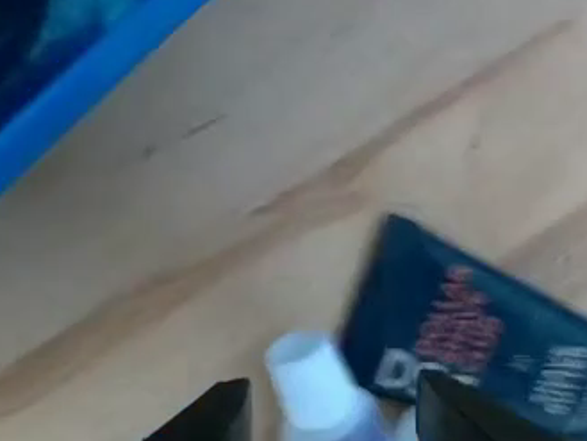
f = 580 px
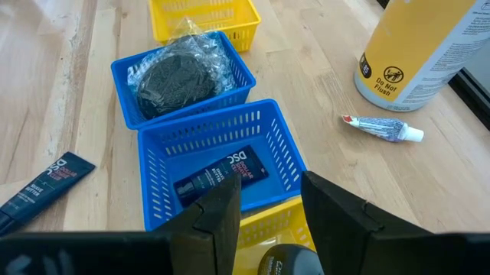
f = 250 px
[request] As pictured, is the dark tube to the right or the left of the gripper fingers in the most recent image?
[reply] left
